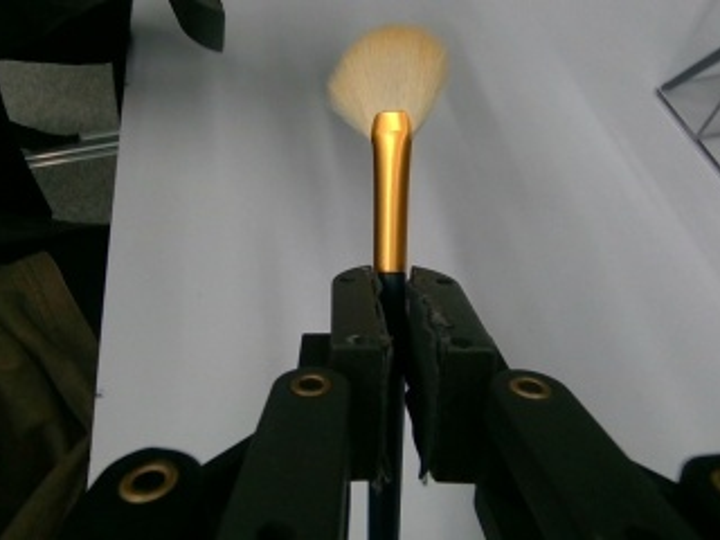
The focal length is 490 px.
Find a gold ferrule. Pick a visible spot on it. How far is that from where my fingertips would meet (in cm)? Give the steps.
Where the fingertips would meet: at (380, 298), depth: about 11.2 cm
Gold ferrule: at (390, 192), depth: about 9.1 cm
Forward = object depth - fingertip depth = 9.1 - 11.2 = -2.1 cm
Right of the fingertips: about 0.0 cm
Down from the fingertips: about -2.1 cm
Total distance = sqrt(forward^2 + right^2 + down^2) = sqrt((-2.1)^2 + 0.0^2 + (-2.1)^2) = 3.0 cm
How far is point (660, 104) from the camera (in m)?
0.26
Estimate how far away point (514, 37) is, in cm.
30.1
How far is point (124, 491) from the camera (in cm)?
5.2
